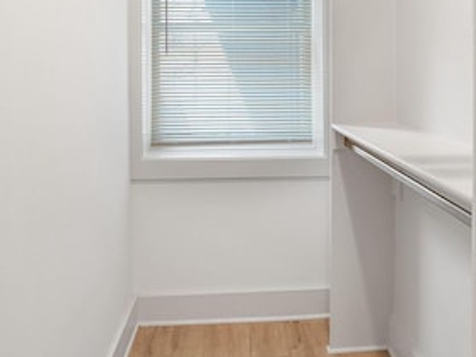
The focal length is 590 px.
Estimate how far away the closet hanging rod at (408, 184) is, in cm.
141.4
